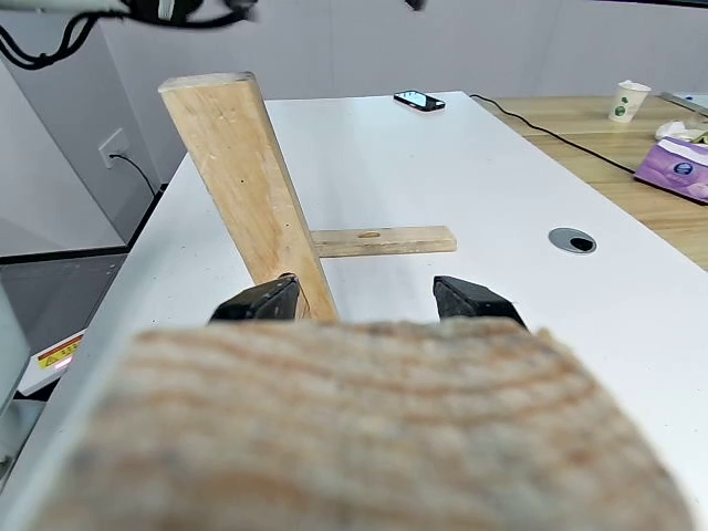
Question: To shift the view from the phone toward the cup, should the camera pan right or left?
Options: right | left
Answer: right

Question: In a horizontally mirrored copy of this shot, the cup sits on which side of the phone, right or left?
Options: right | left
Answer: left

